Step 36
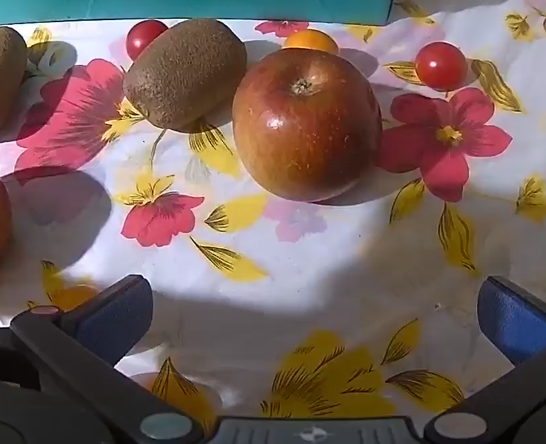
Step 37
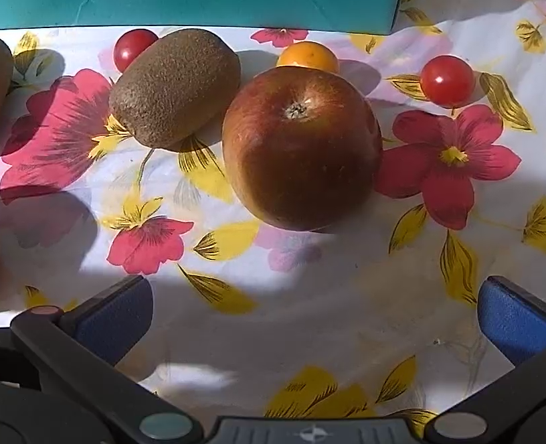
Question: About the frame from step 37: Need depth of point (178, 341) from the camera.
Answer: About 209 millimetres.

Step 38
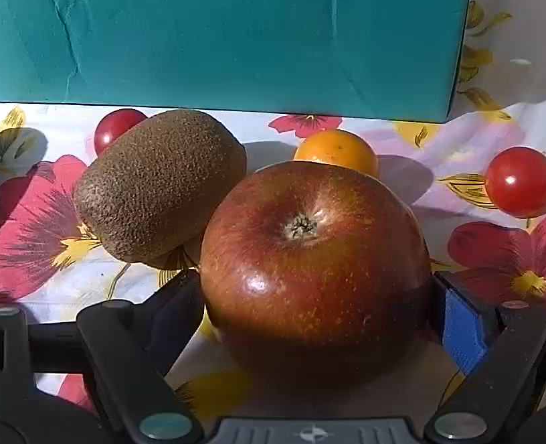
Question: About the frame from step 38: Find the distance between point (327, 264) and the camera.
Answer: Approximately 109 millimetres.

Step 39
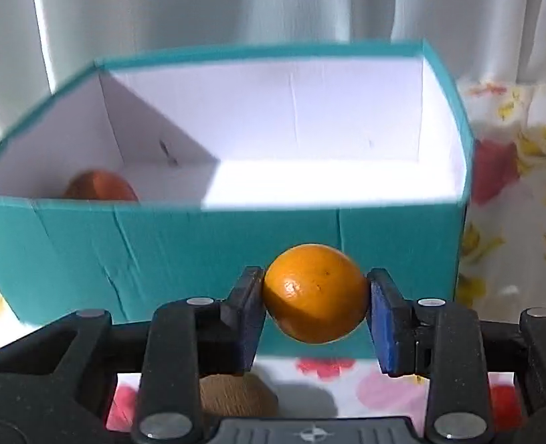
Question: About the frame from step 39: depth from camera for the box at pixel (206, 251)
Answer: Close to 230 millimetres.

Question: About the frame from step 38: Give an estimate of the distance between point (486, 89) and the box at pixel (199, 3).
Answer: Around 146 millimetres.

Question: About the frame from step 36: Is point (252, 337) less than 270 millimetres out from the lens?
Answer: Yes.

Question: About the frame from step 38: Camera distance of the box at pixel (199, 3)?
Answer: Maybe 182 millimetres.

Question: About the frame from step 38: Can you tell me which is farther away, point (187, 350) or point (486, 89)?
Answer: Farther: point (486, 89)

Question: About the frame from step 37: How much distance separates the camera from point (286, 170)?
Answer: It's about 191 millimetres away.

